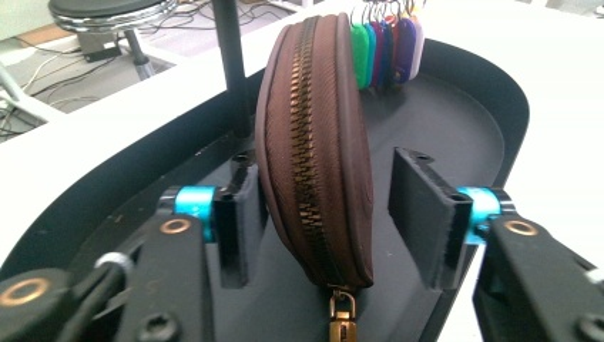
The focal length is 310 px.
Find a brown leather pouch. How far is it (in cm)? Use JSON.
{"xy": [311, 136], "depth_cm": 8.0}
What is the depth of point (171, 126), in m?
0.167
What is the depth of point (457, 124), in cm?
21.0
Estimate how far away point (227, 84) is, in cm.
17.8
